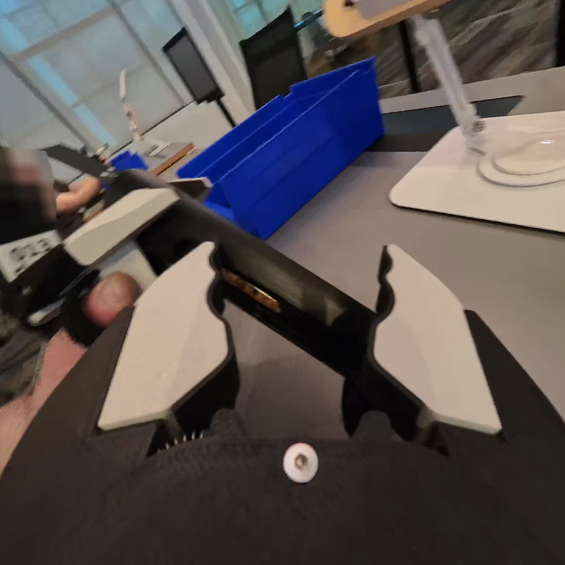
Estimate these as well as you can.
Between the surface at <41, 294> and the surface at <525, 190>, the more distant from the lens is the surface at <525, 190>.
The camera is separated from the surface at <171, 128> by 4.498 m.
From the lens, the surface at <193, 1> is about 3.905 m away.
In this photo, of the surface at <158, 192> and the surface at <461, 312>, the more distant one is the surface at <158, 192>.
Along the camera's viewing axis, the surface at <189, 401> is 0.067 m out.
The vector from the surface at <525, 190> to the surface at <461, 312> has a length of 0.217 m.
